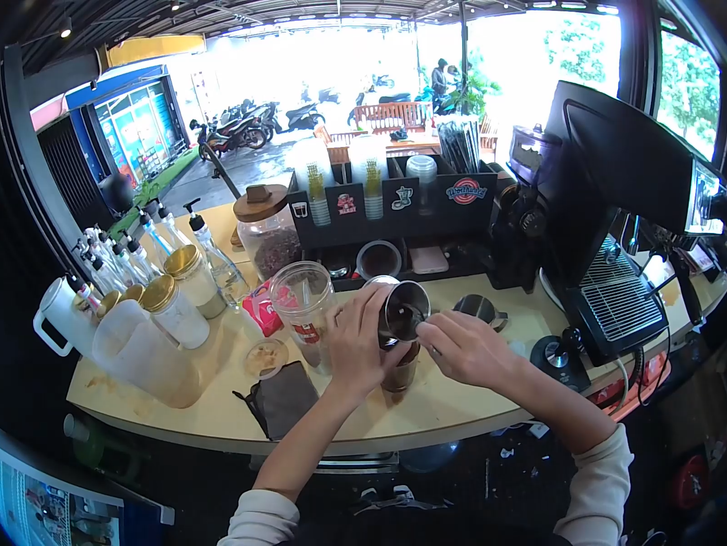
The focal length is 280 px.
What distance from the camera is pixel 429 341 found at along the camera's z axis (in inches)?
10.03

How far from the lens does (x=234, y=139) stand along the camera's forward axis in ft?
17.690

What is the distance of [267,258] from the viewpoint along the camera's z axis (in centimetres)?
63.0

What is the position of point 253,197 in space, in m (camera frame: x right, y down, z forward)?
(-0.228, -0.160, 0.536)

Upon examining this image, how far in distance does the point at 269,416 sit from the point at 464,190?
551mm

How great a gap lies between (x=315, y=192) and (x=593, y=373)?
67.4 centimetres

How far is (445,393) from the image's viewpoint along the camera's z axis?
0.449 meters

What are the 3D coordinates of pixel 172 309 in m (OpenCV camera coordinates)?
(-0.375, 0.070, 0.453)

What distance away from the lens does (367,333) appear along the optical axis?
0.987ft

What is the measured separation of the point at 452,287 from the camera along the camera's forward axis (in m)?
0.598

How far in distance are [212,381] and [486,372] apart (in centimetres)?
50.9

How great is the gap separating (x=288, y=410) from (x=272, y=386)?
0.196 ft

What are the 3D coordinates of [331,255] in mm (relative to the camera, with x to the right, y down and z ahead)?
(-76, -43, 663)

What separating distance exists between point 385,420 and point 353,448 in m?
0.494

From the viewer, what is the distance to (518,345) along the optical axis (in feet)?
1.563

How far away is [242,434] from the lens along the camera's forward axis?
0.407 m

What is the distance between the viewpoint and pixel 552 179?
42.7cm

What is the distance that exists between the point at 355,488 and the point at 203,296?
115.2 cm
